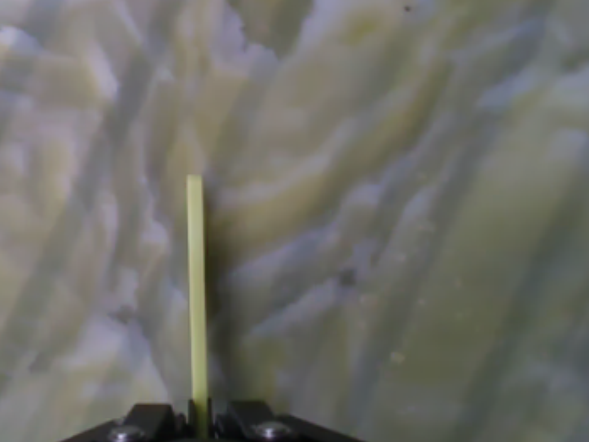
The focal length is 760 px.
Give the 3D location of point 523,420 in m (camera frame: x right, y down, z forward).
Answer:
(0.080, 0.070, 0.284)

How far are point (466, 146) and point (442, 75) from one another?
2.6cm

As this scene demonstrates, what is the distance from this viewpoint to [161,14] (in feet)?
0.86

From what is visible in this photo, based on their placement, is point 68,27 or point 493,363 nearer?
point 68,27

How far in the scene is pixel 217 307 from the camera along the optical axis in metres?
0.27

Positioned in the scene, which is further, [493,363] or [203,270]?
[493,363]

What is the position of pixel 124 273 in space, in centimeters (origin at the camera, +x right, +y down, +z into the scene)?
(-6.0, 1.9, 26.5)

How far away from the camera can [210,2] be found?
264 mm

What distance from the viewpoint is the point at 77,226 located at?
262 millimetres

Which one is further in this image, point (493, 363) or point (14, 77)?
point (493, 363)

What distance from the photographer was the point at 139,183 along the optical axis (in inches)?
10.41

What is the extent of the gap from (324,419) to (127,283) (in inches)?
3.33

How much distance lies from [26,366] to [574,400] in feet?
0.64

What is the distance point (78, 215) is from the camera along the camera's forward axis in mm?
262

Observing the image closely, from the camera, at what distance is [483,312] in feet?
0.92

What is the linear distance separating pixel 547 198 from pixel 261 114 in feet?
0.34

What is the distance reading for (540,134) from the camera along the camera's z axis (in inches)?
11.03

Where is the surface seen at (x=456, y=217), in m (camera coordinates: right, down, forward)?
(0.057, -0.001, 0.278)

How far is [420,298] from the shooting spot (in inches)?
10.94

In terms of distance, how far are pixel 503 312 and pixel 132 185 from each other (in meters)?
0.14
